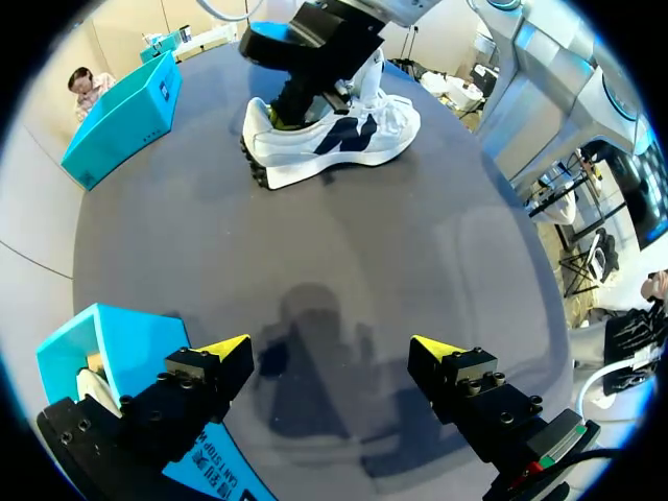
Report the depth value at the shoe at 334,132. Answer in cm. Approx. 24.3 cm
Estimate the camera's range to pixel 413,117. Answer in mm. Approx. 281 mm
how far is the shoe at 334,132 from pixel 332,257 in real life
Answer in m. Approx. 0.157 m
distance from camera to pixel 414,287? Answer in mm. Approx. 264 mm
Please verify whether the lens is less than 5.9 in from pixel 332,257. Nope
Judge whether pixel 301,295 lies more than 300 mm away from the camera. Nope
